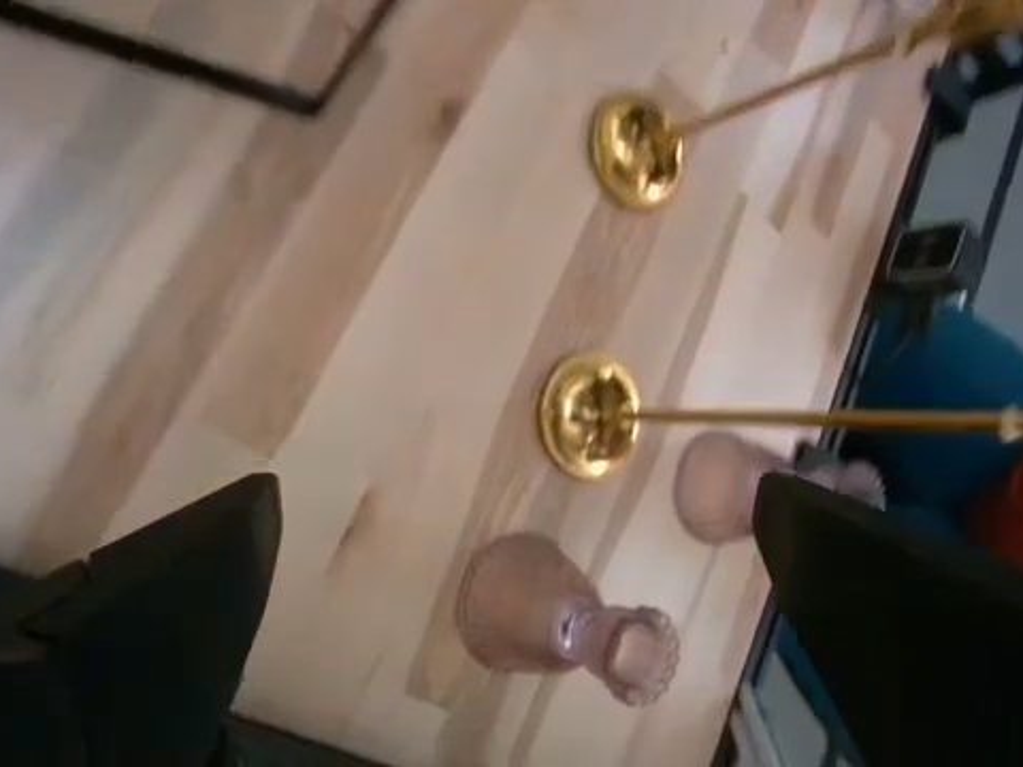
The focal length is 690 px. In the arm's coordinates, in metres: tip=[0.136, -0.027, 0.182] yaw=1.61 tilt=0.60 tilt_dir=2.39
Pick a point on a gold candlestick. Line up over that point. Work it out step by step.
Gold candlestick: pixel (638, 139)
Spot straight below the gripper: (270, 462)
Offset right in the image ~ 0.202 m
Offset up in the image ~ 0.179 m
Image right, in the arm's axes = (cos(yaw), sin(yaw)) = (cos(1.61), sin(1.61)) = (-0.039, 0.999)
Image up, in the arm's axes = (-sin(yaw), cos(yaw)) = (-0.999, -0.039)
Move = offset right * image right + offset up * image up = 0.202 * (-0.039, 0.999) + 0.179 * (-0.999, -0.039) = (-0.187, 0.195) m
Goal = tip + move = (0.136, -0.027) + (-0.187, 0.195) = (-0.051, 0.168) m
Distance to move = sqrt((-0.187)**2 + 0.195**2) = 0.270 m
Lined up to begin with (within 0.02 m)? 0.270 >= 0.02, so no
